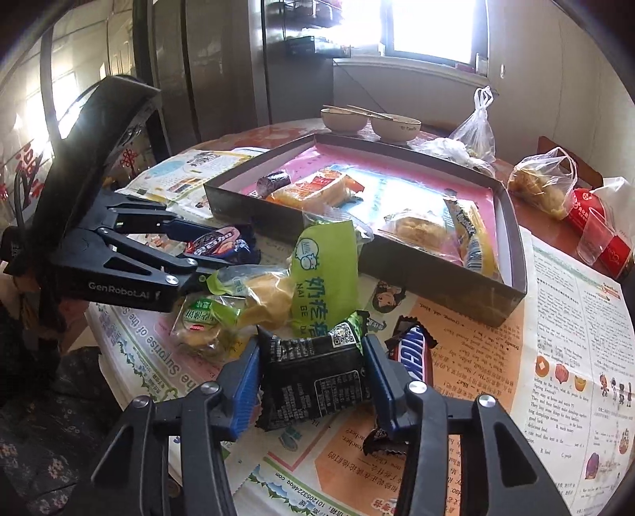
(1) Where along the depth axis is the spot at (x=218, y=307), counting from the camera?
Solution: 12.7 cm
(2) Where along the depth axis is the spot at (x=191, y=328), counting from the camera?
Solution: 12.6 cm
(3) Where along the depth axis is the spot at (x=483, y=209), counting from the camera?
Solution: 23.2 cm
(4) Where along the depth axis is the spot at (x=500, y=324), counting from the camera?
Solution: 13.8 cm
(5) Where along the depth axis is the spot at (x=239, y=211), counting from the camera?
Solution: 21.8 cm
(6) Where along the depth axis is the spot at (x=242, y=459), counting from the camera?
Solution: 9.6 cm
